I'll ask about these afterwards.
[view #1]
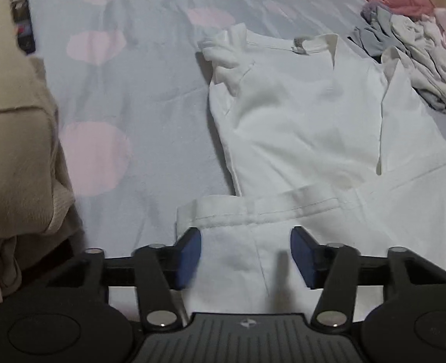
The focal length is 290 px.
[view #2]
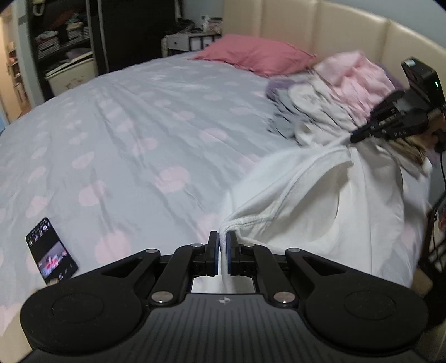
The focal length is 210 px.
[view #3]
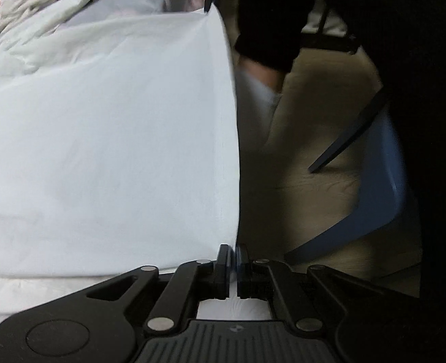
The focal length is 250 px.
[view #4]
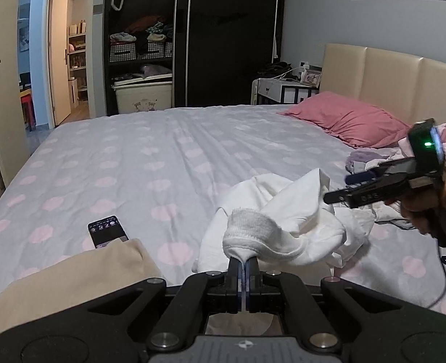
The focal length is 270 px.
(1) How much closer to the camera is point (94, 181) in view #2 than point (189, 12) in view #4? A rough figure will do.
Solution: 173 cm
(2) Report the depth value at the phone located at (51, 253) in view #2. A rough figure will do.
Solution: 26 cm
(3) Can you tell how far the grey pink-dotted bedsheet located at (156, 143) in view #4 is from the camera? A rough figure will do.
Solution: 108 cm
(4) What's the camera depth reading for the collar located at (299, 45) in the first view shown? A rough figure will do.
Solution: 37 cm
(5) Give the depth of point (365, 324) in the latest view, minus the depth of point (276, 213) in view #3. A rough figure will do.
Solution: -67 cm
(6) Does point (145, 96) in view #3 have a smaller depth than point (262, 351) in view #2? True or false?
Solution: False
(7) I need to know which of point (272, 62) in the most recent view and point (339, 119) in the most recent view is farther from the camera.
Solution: Point (272, 62) in the most recent view
